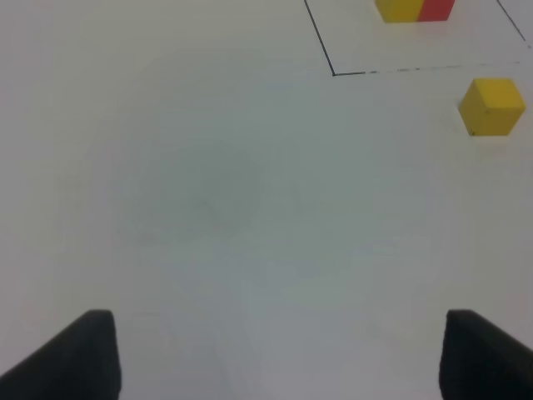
Is the yellow cube at (493, 106) within a radius of 800 millimetres around the gripper fingertips?
[1] Yes
[2] No
-> 1
